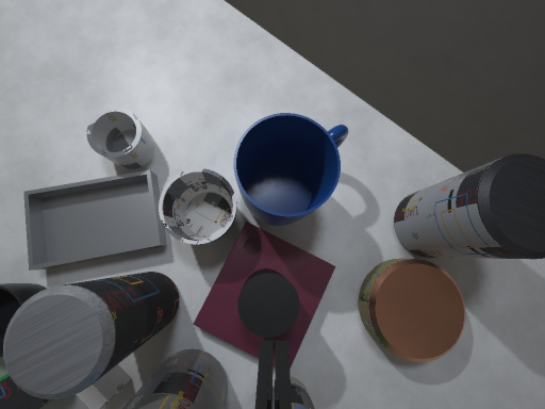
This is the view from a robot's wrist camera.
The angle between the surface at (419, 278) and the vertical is 90 deg.
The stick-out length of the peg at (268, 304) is 67 mm.
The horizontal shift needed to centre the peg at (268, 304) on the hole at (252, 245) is 43 mm.
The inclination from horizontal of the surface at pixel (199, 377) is 90 deg.
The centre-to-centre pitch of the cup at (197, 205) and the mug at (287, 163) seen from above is 72 mm.
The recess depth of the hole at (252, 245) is 8 mm.
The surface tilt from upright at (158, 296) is 0 deg.
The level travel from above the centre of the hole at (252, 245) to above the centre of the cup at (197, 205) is 53 mm.
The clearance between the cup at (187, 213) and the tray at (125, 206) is 16 mm.
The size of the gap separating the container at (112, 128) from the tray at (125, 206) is 10 mm.
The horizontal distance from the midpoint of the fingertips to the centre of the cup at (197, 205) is 99 mm.
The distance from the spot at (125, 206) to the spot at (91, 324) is 159 mm.
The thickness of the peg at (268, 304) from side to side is 41 mm.
